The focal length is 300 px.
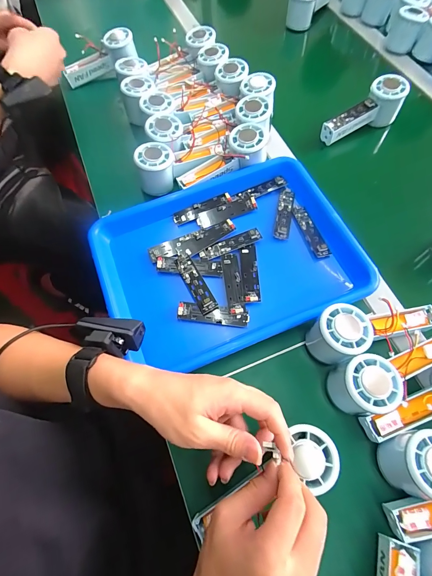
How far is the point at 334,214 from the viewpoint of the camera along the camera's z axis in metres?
0.424

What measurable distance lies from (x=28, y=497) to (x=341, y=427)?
0.314 metres

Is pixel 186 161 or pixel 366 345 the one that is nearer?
pixel 366 345

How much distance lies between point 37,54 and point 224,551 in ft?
2.267

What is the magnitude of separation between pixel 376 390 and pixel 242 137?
38.7 cm

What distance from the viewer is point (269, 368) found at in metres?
0.396

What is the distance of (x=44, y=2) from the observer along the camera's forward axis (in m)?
0.809

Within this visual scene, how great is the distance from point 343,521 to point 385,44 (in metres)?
0.844

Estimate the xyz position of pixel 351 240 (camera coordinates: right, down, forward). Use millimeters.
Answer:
(181, -64, 403)

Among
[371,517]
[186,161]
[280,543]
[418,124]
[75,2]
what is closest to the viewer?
[280,543]

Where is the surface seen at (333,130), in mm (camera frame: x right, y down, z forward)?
(197, -262, 501)

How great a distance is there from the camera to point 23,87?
43.5 cm

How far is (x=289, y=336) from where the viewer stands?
1.270 ft

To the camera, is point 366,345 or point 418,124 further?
point 418,124

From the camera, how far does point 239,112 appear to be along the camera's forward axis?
0.482 meters

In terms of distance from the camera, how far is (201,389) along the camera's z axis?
26.8cm

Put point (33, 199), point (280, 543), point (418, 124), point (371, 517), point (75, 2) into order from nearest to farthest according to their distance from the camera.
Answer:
1. point (280, 543)
2. point (371, 517)
3. point (33, 199)
4. point (75, 2)
5. point (418, 124)

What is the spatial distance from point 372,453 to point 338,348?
12.6 centimetres

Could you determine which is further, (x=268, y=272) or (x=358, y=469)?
(x=268, y=272)

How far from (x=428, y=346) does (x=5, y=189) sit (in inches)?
29.17

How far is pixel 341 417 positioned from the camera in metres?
0.354

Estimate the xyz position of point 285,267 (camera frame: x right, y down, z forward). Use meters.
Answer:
(0.097, -0.028, 0.425)

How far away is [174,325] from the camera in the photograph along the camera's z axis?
0.391 metres
